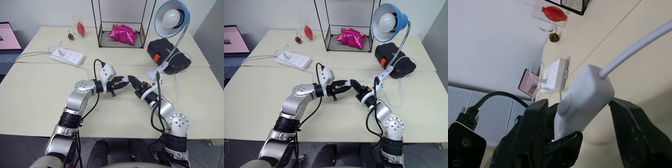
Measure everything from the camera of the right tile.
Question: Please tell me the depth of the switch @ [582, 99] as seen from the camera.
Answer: approximately 88 mm

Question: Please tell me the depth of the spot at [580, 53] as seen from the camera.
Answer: approximately 401 mm

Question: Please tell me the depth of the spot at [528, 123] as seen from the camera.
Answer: approximately 69 mm

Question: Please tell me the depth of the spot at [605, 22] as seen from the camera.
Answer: approximately 322 mm

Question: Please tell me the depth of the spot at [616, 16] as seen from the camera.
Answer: approximately 287 mm

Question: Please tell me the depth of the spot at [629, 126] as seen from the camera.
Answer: approximately 71 mm

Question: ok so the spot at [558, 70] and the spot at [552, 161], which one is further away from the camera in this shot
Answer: the spot at [558, 70]

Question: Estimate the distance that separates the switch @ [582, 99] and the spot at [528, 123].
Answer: approximately 33 mm

